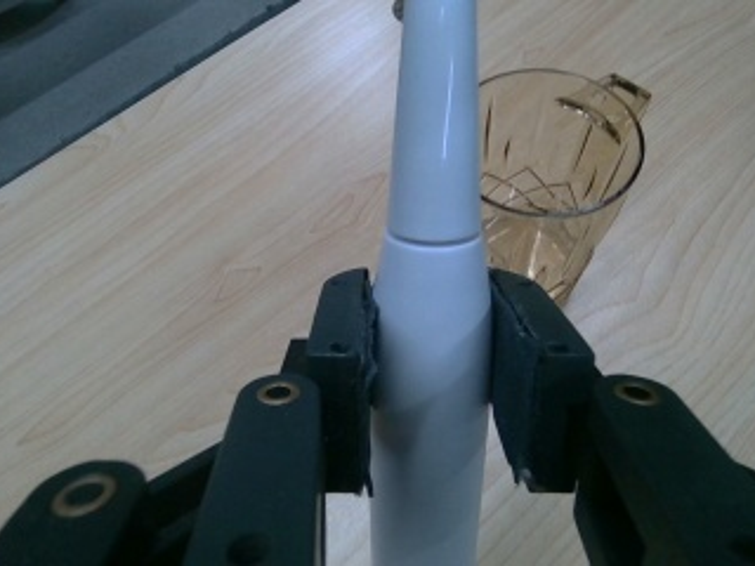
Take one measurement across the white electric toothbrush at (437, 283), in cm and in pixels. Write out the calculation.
Actual size ~ 2.0 cm
Opposite edges: (373, 282), (489, 284)
Size in pixels = sqrt((489 - 373)**2 + (284 - 282)**2) = 116 px
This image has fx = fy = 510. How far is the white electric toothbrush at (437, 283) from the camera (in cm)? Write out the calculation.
Distance from the camera = focal length * actual size / size in pixels = 510 * 2.0 / 116 = 8.8 cm
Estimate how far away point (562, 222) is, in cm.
19.3
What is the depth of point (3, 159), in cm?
122.5
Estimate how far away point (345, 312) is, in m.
0.087
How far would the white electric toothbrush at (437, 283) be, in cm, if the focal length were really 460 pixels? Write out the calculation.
Distance from the camera = focal length * actual size / size in pixels = 460 * 2.0 / 116 = 7.9 cm
